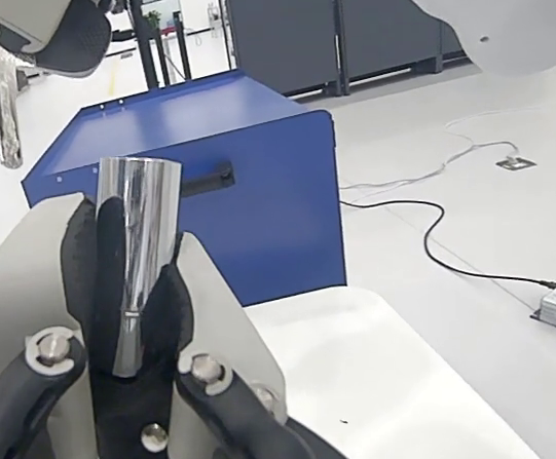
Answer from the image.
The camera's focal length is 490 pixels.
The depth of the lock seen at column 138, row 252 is 4.3 in.
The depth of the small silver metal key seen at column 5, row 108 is 6.0 in.
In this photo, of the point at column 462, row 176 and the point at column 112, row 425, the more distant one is the point at column 462, row 176.
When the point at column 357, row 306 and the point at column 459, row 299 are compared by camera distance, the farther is the point at column 459, row 299.
